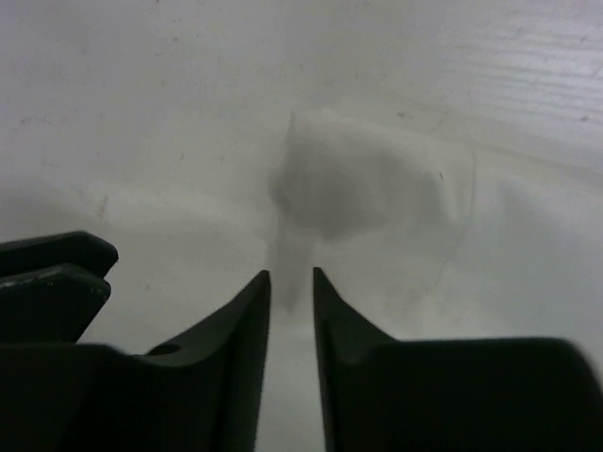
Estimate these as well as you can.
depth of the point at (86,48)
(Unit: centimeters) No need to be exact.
The depth is 24 cm.
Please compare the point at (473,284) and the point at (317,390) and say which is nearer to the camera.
The point at (473,284) is closer.
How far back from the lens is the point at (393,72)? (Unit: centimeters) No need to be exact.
Approximately 18 cm.
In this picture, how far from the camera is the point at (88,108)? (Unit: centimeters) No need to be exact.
It's 25 cm away.
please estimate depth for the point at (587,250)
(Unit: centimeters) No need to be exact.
Around 16 cm.
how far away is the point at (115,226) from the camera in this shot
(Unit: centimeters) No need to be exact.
27 cm, roughly.
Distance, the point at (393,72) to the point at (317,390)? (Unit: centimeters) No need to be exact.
~19 cm
